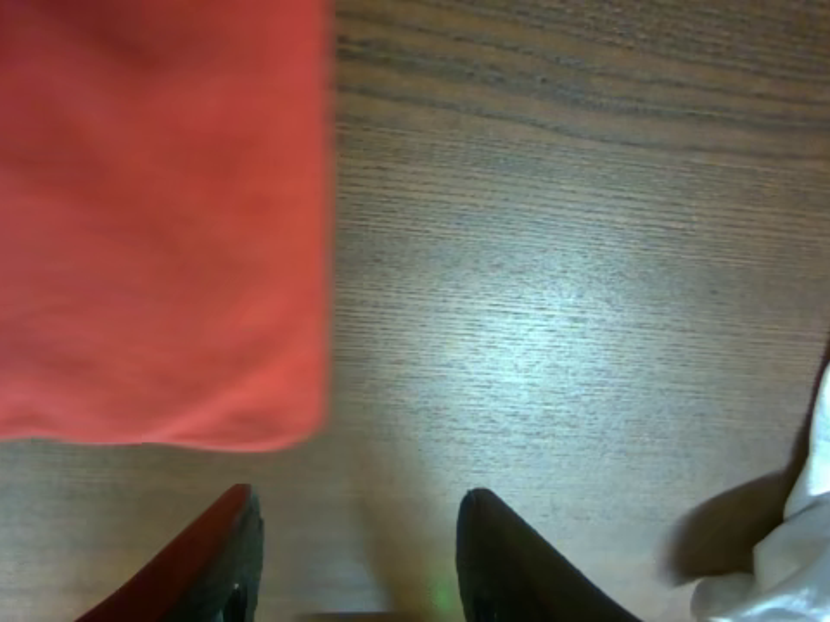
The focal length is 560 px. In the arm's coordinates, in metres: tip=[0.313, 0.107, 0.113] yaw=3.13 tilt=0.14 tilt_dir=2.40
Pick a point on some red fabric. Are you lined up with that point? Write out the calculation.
Red fabric: at (70, 187)
Going straight down, the gripper lands at: (324, 236)
Offset right in the image ≈ -0.084 m
Offset up in the image ≈ 0.020 m
Image right, in the arm's axes = (cos(yaw), sin(yaw)) = (cos(3.13), sin(3.13)) = (-1.000, 0.012)
Image up, in the arm's axes = (-sin(yaw), cos(yaw)) = (-0.012, -1.000)
Move = offset right * image right + offset up * image up = -0.084 * (-1.000, 0.012) + 0.020 * (-0.012, -1.000) = (0.084, -0.021) m
Goal = tip + move = (0.313, 0.107) + (0.084, -0.021) = (0.397, 0.086) m
Length of the move = sqrt(0.084^2 + (-0.021)^2) = 0.087 m
Lined up (within 0.02 m)? 0.087 >= 0.02, so no
